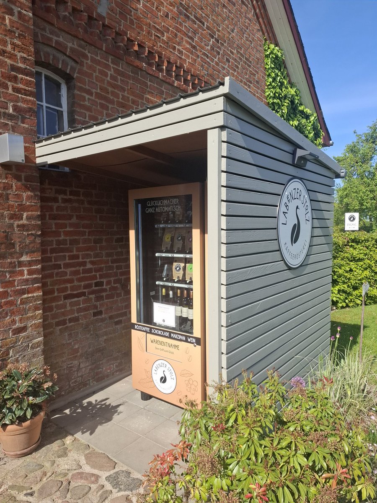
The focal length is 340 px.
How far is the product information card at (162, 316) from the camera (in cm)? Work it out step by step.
Opposite edges: (164, 303), (164, 326)
Real span ≈ 26.5 cm
Span in the image = 326 − 303 = 23 px
Depth = focal length × real span ÷ span in the image = 340 × 26.5 ÷ 23 = 391.7 cm
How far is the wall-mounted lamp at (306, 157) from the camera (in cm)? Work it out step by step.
Opposite edges: (293, 153), (317, 159)
Real span ≈ 28.1 cm
Span in the image = √((317 − 293)² + (159 − 153)²) = 25 px
Depth = focal length × real span ÷ span in the image = 340 × 28.1 ÷ 25 = 382.2 cm
